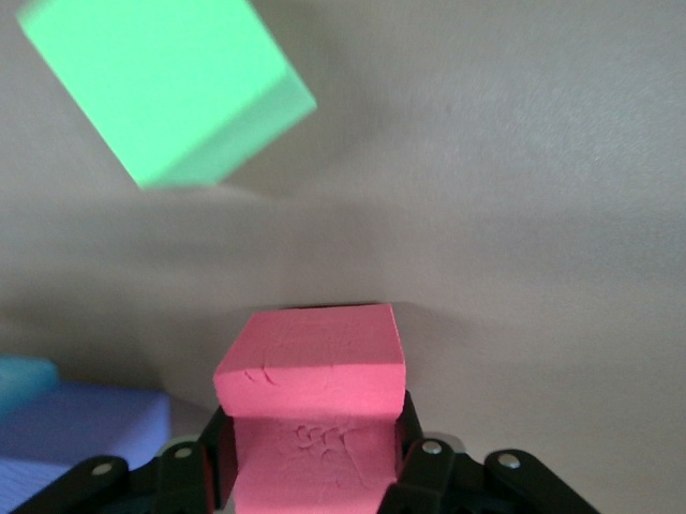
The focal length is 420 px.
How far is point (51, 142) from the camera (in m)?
0.195
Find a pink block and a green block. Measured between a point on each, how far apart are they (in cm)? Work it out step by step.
Pink block: pixel (311, 379), depth ≈ 13.1 cm
Green block: pixel (184, 85), depth ≈ 12.6 cm
Gap across the image ≈ 9.9 cm
Depth gap = 13.1 − 12.6 = 0.5 cm
Total distance = √(gap across the image² + depth gap²) = √(9.9² + 0.5²) = 9.9 cm
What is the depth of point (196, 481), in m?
0.098
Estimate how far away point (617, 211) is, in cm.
18.2
